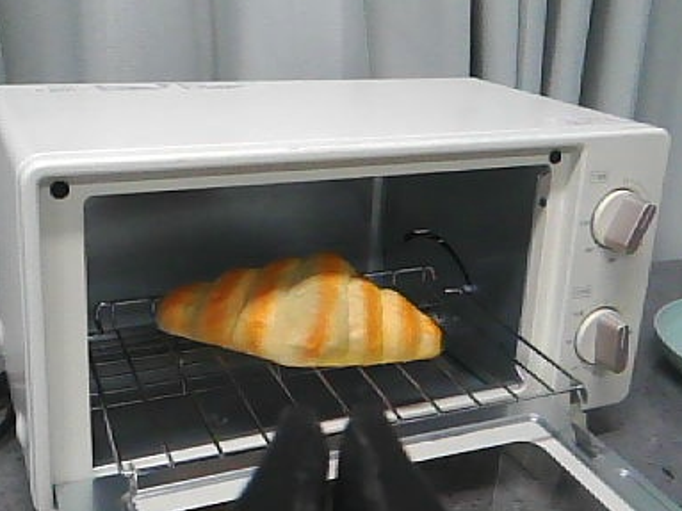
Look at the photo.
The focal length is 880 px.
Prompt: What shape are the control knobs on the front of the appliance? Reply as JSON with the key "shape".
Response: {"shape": "round"}

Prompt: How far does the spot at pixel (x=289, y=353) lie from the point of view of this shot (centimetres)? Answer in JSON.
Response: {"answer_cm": 44.2}

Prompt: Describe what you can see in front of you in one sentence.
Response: A croissant-shaped piece of bread rests on the wire rack of an open white toaster oven, with grey curtains behind it and my dark gripper tips at the bottom of the view.

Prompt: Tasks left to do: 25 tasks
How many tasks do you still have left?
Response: I have 25 tasks left to do.

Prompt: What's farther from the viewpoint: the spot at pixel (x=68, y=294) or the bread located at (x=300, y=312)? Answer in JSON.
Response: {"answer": "bread located at (x=300, y=312)"}

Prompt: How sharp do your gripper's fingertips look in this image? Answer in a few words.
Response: Dark and blurry

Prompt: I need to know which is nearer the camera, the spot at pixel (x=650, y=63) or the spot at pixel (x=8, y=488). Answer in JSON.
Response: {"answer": "spot at pixel (x=8, y=488)"}

